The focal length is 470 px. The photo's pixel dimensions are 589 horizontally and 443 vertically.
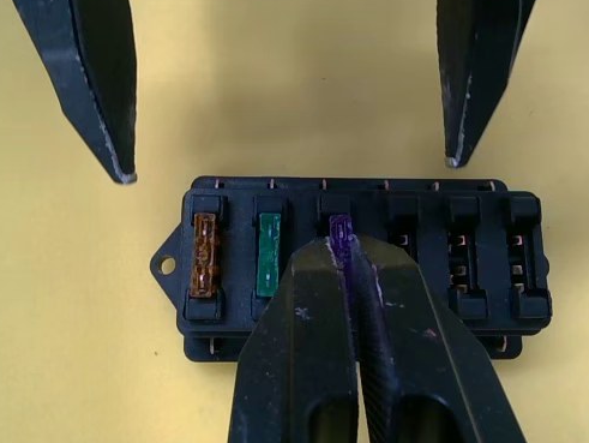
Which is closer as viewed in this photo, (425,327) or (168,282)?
(425,327)

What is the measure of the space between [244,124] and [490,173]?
7.4 cm

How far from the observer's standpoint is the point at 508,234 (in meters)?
0.119

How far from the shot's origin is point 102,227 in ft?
0.431

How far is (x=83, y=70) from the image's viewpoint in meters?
0.089

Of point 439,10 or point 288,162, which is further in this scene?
point 288,162

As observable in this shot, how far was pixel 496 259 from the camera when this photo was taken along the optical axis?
0.116m

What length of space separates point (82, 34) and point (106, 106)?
1.4 centimetres

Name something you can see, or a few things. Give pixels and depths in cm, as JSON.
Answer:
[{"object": "orange fuse", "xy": [205, 255], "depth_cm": 11.3}, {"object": "green fuse", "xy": [266, 255], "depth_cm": 11.4}]

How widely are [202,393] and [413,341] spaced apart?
0.259 feet

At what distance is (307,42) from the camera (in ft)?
0.472

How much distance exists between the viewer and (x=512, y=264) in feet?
0.386

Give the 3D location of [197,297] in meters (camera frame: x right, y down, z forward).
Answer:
(-0.023, 0.018, 0.111)

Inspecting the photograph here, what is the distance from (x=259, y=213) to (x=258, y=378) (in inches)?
2.33

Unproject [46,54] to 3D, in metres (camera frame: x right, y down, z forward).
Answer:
(-0.047, -0.032, 0.088)

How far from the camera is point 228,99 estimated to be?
0.140 metres

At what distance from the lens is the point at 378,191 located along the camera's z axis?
118 mm

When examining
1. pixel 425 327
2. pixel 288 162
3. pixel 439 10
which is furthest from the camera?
pixel 288 162
